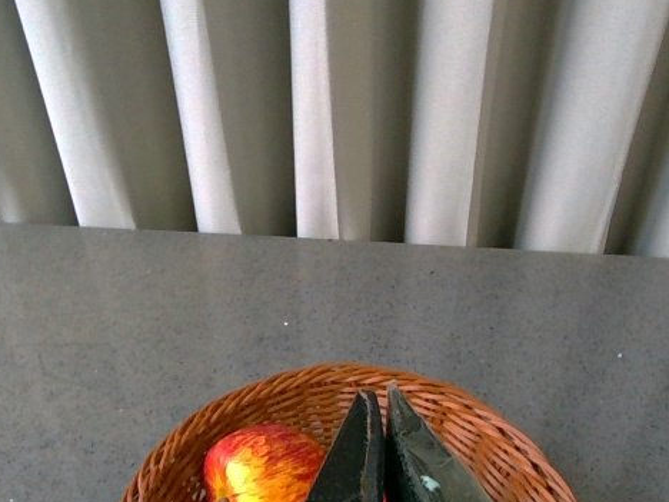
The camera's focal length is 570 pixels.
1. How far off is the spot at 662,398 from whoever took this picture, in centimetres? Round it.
The camera is 45 centimetres from the spot at 662,398.
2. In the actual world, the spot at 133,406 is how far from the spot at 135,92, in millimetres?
Estimated: 356 millimetres.
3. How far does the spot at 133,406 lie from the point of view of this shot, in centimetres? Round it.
It's 44 centimetres away.
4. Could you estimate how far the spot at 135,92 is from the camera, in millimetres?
627 millimetres.
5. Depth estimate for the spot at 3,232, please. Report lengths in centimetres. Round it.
69 centimetres or so.
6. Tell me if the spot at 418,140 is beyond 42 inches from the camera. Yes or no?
no
